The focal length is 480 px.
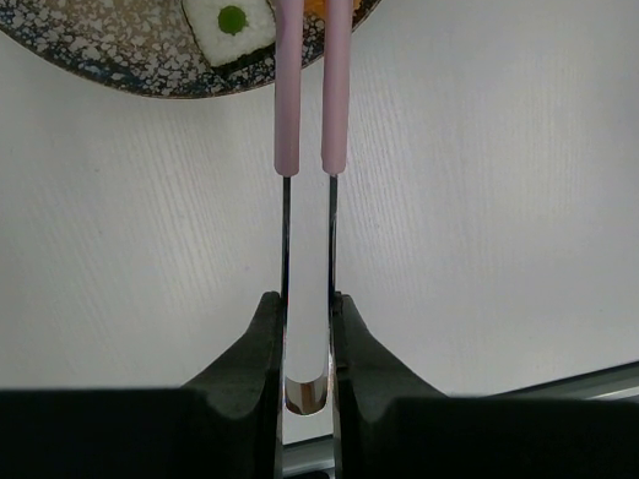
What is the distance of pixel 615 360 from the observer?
1.261 feet

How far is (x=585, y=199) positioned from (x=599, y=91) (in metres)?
0.072

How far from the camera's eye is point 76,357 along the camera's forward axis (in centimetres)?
33.0

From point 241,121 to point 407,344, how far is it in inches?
7.84

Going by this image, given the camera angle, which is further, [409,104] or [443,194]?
[443,194]

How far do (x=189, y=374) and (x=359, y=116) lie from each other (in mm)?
215

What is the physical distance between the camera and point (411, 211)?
0.318 m

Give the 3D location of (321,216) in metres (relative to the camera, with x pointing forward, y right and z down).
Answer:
(0.312, 0.002, -0.015)

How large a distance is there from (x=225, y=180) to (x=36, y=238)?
0.124 metres

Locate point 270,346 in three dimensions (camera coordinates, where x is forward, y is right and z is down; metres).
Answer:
(0.100, -0.010, 0.022)

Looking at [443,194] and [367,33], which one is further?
[443,194]

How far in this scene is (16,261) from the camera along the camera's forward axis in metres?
0.301

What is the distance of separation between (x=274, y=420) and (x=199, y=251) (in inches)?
9.70

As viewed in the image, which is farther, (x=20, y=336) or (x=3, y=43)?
(x=20, y=336)

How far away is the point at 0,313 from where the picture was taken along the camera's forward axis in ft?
1.024

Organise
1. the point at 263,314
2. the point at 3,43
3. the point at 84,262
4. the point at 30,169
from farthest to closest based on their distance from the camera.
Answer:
the point at 84,262 → the point at 30,169 → the point at 3,43 → the point at 263,314

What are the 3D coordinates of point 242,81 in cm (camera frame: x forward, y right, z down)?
(26.0, -4.2, -8.6)

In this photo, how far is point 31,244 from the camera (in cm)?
29.8

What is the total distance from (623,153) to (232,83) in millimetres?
263

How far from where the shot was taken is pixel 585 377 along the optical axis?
0.388 metres

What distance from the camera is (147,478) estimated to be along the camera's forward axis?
0.031 meters

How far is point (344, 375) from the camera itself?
8.7 centimetres

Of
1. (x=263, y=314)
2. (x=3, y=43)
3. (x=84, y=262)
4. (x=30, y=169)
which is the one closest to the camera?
(x=263, y=314)
